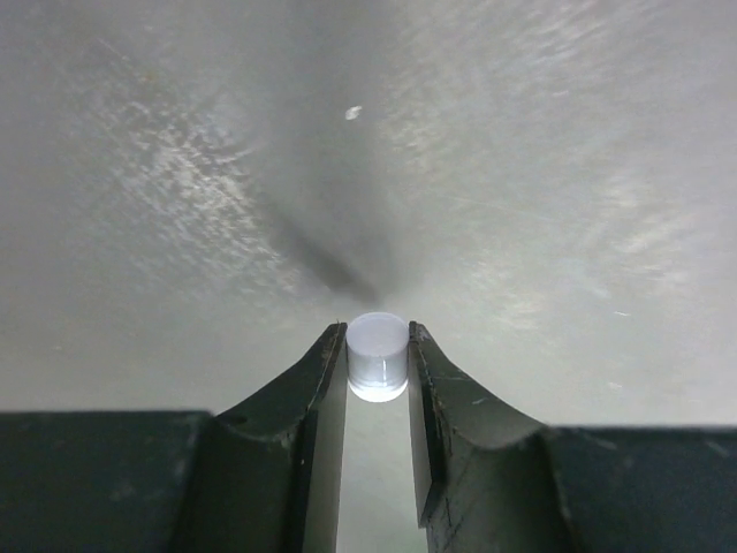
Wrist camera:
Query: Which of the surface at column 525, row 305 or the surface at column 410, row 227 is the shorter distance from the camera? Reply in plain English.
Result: Between the surface at column 525, row 305 and the surface at column 410, row 227, the lens is nearest to the surface at column 410, row 227.
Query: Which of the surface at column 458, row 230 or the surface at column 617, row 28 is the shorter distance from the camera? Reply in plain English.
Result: Between the surface at column 458, row 230 and the surface at column 617, row 28, the lens is nearest to the surface at column 617, row 28.
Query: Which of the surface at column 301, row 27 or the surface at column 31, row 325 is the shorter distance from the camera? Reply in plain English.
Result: Between the surface at column 301, row 27 and the surface at column 31, row 325, the lens is nearest to the surface at column 301, row 27.
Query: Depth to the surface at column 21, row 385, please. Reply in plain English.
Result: The camera depth at the surface at column 21, row 385 is 164 mm.
